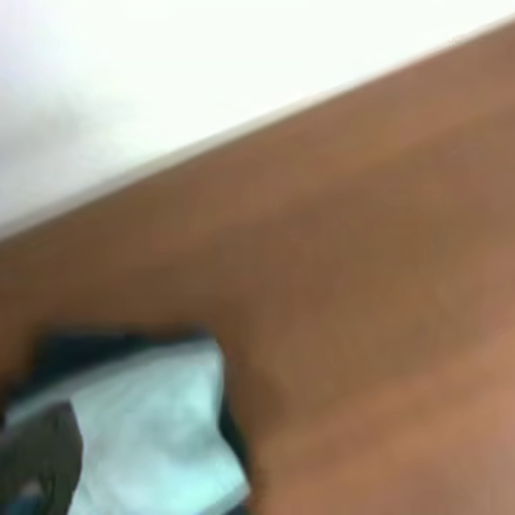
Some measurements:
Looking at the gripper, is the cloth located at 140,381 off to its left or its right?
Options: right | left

left

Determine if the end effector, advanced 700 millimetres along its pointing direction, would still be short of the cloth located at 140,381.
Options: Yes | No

No

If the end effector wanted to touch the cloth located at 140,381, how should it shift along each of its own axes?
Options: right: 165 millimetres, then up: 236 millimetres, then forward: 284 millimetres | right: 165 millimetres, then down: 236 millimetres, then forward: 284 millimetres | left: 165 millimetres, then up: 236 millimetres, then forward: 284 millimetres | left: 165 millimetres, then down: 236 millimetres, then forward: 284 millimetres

left: 165 millimetres, then down: 236 millimetres, then forward: 284 millimetres

